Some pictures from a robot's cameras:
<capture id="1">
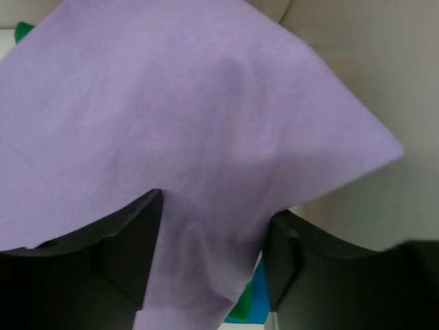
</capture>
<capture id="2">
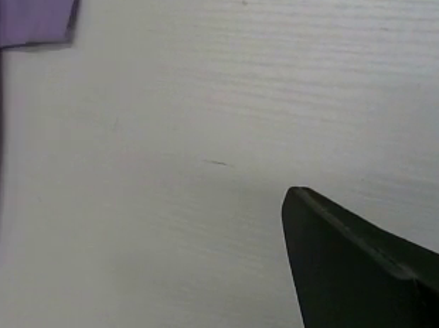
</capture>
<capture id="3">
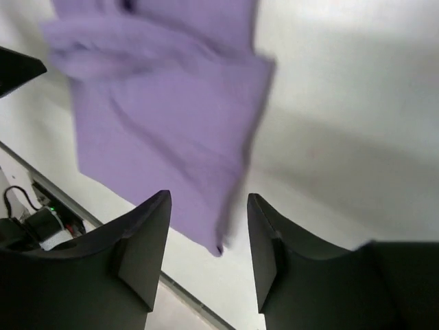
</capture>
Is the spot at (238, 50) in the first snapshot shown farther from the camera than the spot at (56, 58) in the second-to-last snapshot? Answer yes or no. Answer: No
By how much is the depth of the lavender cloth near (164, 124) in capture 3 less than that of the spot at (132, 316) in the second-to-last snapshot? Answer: 6.1 centimetres
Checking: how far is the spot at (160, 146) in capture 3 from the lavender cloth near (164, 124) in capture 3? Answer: About 2.9 centimetres
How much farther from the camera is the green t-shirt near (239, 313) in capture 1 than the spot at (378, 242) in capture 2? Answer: 9.8 centimetres
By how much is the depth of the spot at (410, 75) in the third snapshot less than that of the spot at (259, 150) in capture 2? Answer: 15.3 centimetres
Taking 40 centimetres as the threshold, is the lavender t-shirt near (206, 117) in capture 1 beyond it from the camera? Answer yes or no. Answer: No
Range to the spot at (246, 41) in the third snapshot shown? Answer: About 16.3 centimetres
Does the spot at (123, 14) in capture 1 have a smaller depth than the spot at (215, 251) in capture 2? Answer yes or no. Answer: Yes
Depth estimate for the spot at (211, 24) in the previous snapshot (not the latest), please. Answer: About 28.0 centimetres
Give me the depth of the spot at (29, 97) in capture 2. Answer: About 31.6 centimetres
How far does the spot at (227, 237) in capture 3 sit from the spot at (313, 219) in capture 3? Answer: About 10.1 centimetres
